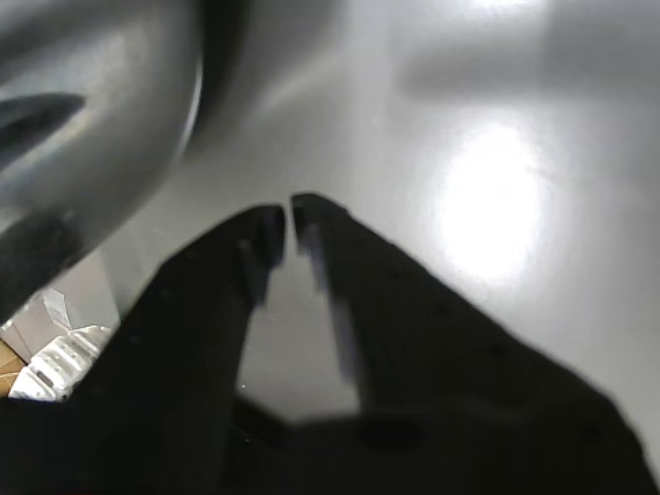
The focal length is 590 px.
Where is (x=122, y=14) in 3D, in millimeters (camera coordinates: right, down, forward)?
(-44, -51, 112)

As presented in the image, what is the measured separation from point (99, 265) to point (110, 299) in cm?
2.8

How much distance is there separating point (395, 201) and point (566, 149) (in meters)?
0.053

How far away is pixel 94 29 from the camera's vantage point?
0.107m

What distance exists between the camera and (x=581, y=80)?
10.7 centimetres

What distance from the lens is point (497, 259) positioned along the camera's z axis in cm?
15.1

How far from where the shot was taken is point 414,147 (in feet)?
0.469

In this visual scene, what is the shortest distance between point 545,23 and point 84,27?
0.304 feet

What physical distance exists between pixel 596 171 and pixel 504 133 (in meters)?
0.023

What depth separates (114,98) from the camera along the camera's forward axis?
0.398 ft

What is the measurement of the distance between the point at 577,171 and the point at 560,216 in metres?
0.014

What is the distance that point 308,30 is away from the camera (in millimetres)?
137

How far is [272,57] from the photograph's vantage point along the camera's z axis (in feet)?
0.492

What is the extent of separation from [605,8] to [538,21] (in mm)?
15

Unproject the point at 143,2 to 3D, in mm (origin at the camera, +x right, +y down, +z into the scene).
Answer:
(-41, -55, 116)

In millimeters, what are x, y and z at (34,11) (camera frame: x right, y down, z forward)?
(-56, -46, 92)

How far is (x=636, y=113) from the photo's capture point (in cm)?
10.4

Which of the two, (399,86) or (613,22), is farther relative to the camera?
(399,86)

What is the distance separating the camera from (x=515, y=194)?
135mm

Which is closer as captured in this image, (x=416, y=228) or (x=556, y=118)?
(x=556, y=118)

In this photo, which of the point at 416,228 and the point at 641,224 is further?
the point at 416,228
